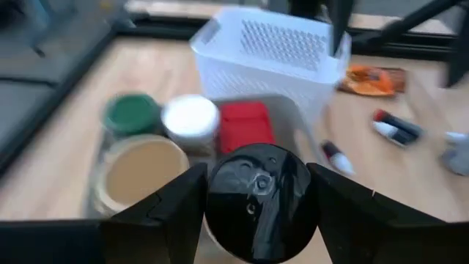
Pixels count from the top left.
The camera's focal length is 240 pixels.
Would you disagree or agree that, from the camera's view, the brown-lidded jar at (143, 172) is not on the gripper's right? Agree
Swiping the green-lidded jar at (131, 116) away from the gripper: left or right, from the camera's view? Left
If the right side of the image is trimmed away right up to the gripper, is the green-lidded jar at (131, 116) removed? No
